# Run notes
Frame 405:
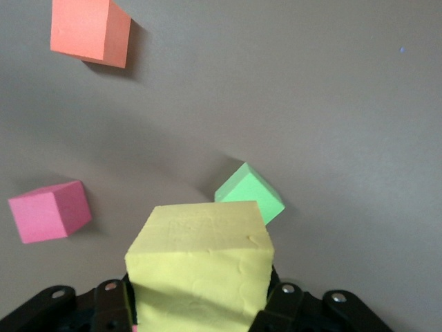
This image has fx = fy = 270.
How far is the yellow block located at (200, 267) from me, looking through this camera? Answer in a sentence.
Relative to the camera, the yellow block located at (200, 267) sits at a depth of 114mm.
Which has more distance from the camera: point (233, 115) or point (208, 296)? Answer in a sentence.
Of the pair point (208, 296) and point (233, 115), the one farther out is point (233, 115).
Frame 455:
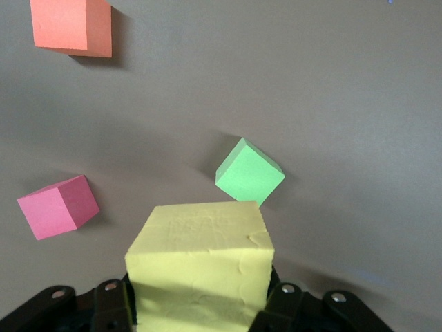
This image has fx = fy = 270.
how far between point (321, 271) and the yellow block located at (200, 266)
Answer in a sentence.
Measured in 3D, the distance from point (321, 271) to the yellow block located at (200, 266) is 352mm.
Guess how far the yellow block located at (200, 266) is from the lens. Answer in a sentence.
The yellow block located at (200, 266) appears at a camera distance of 113mm.
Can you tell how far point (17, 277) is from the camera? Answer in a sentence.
The z-distance from the camera to point (17, 277) is 435mm.
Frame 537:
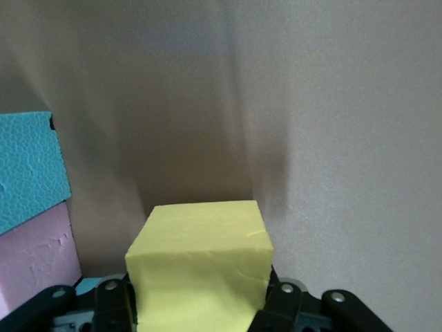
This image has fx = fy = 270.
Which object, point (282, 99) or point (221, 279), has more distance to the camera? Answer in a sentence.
Given point (282, 99) and point (221, 279), the farther one from the lens is point (282, 99).
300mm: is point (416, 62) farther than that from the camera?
No.
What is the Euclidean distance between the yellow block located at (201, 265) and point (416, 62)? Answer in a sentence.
From the yellow block located at (201, 265) to point (416, 62) it is 154mm.
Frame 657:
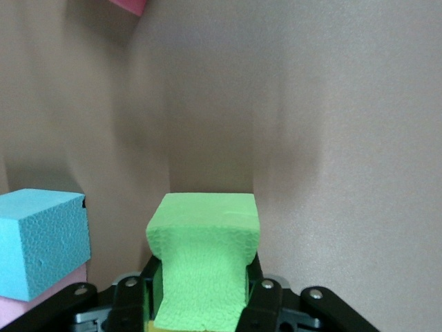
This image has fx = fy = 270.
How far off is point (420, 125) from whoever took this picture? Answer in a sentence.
In camera coordinates, point (420, 125) has a depth of 157mm.
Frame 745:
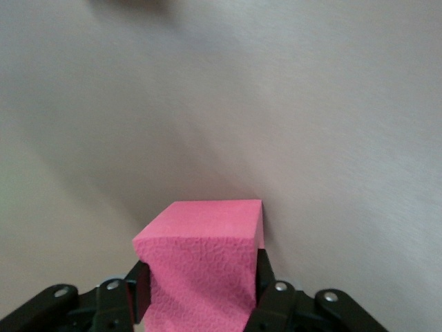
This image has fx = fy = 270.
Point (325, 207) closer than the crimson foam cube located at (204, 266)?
No.
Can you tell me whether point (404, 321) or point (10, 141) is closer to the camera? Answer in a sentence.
Weighing point (404, 321) against point (10, 141) for camera distance, the nearer is point (404, 321).
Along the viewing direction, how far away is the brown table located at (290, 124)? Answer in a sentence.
The camera sees the brown table located at (290, 124) at a depth of 162mm.
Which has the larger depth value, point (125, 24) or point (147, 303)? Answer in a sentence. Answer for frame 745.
Of point (125, 24) and point (147, 303), the more remote from the camera is point (125, 24).
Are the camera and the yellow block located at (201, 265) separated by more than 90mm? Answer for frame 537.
Yes.
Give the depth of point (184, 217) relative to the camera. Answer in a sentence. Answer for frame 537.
The distance between the lens and point (184, 217) is 143mm.
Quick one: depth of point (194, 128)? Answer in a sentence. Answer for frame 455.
The distance from the camera to point (194, 128) comes out to 362mm.
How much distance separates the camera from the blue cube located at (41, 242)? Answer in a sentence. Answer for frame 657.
From the lens, the blue cube located at (41, 242) is about 181mm away.
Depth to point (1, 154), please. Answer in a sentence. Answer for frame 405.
The estimated depth of point (1, 154) from the camera is 375mm.
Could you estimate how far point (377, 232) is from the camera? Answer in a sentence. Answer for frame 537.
Point (377, 232) appears at a camera distance of 172mm.
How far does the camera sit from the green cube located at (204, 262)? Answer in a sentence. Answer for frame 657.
The camera sees the green cube located at (204, 262) at a depth of 143mm.
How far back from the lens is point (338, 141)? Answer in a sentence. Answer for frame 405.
Judging by eye, point (338, 141) is 351mm from the camera.
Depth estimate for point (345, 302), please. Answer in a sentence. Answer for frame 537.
The camera is separated from point (345, 302) by 102mm.
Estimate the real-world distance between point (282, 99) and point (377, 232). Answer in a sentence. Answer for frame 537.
Measured in 3D, the distance from point (282, 99) to point (377, 232) is 106mm.
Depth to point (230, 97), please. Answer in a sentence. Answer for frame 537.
The depth of point (230, 97) is 158mm.
